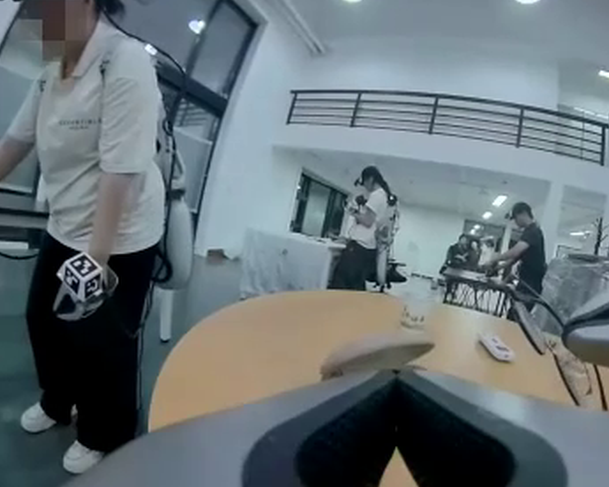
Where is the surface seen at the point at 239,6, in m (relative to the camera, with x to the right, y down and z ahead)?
(-1.371, -3.915, 3.750)

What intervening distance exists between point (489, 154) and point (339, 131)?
8.132 ft

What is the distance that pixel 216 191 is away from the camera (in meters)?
4.324

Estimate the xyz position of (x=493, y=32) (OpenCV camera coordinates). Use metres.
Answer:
(2.794, -3.529, 2.871)

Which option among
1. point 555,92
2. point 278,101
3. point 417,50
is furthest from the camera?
point 278,101

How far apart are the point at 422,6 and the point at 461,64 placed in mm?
1199

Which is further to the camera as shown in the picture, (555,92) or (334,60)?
(334,60)

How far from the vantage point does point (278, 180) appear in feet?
17.588

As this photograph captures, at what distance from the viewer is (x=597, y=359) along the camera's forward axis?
97mm

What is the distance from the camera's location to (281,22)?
4188mm

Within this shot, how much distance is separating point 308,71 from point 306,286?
4560 millimetres

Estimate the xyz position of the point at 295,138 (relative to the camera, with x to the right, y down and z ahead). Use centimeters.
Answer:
(-21.8, -190.4, 478.4)

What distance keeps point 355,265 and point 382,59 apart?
156.76 inches

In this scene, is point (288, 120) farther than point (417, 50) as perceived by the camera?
Yes

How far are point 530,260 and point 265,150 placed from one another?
4526mm

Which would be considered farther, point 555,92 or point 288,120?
point 288,120

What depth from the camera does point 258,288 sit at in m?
2.660

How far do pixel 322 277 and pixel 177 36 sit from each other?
156.80 inches

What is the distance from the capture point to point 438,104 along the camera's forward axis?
3.485 metres

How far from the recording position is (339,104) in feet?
14.592

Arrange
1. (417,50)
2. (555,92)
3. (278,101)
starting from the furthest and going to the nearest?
1. (278,101)
2. (417,50)
3. (555,92)

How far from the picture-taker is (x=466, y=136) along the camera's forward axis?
325.9 centimetres

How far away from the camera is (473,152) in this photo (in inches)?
125.76
